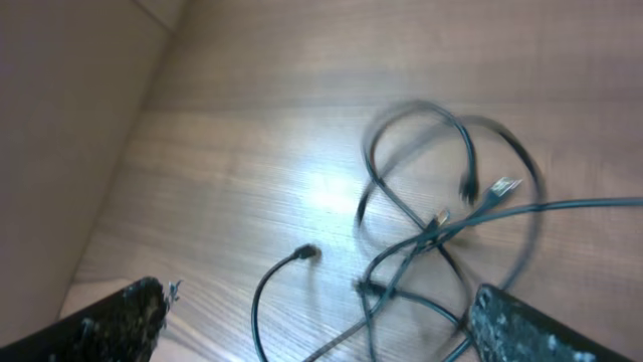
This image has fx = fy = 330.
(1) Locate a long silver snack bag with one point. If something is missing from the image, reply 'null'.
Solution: null
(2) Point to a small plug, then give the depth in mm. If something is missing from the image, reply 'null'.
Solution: column 305, row 250, 374 mm
